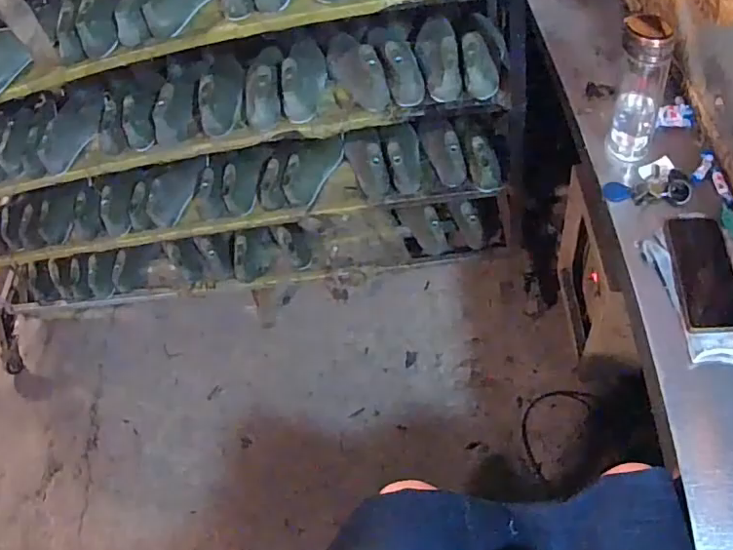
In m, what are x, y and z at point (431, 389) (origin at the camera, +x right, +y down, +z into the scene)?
(0.145, 0.259, 1.341)

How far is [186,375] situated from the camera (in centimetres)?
145.3

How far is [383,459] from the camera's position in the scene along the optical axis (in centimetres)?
125.2

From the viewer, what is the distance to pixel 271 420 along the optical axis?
1.36 meters

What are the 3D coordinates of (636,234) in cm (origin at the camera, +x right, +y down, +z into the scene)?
(33.2, -4.8, 68.8)

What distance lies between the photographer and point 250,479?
128.0cm

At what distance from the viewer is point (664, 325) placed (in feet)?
2.02

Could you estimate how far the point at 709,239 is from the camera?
2.746ft

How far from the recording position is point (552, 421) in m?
1.25

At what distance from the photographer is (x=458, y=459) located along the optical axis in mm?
1237

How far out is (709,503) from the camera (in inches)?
19.75
